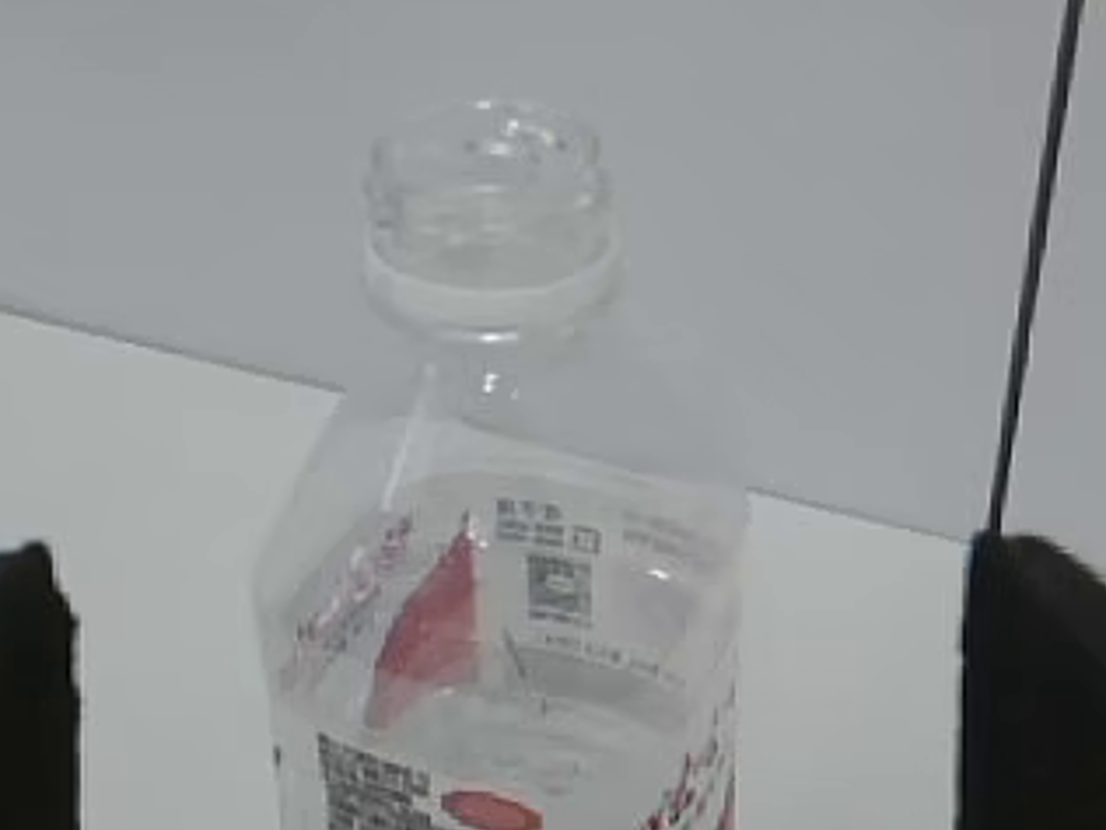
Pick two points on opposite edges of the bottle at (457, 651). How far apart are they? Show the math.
Actual span ≈ 6.5 cm
Endpoints: (265, 645), (734, 661)
Span in the image = √((734 − 265)² + (661 − 645)²) = 469 px
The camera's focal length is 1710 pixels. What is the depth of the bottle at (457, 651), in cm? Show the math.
Distance from the camera = focal length × actual span ÷ span in the image = 1710 × 6.5 ÷ 469 = 23.7 cm
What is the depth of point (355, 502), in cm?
22.4
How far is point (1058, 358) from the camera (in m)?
0.467
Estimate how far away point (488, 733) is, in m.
0.219
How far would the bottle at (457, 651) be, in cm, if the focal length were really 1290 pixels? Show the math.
Distance from the camera = focal length × actual span ÷ span in the image = 1290 × 6.5 ÷ 469 = 17.9 cm
